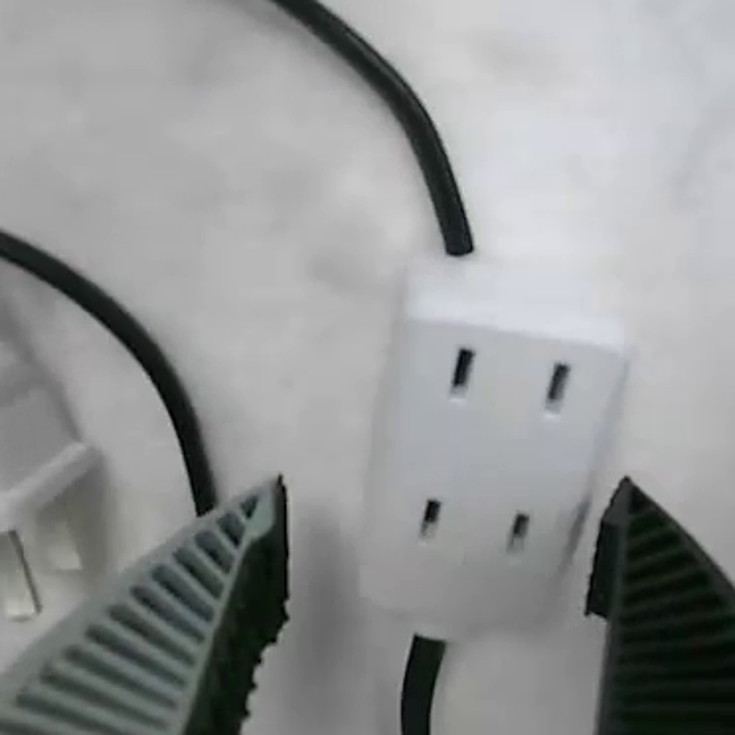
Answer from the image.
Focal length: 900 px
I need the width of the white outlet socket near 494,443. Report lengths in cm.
Width-wise, the white outlet socket near 494,443 comes in at 3.3 cm.
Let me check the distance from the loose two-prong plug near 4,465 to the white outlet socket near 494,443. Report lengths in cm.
A straight line from the loose two-prong plug near 4,465 to the white outlet socket near 494,443 would be 7.0 cm long.
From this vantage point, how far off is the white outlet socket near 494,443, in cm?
In this image, the depth of the white outlet socket near 494,443 is roughly 12.7 cm.
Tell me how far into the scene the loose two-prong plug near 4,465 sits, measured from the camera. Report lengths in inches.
Looking through the camera, the loose two-prong plug near 4,465 is about 5.1 in away.
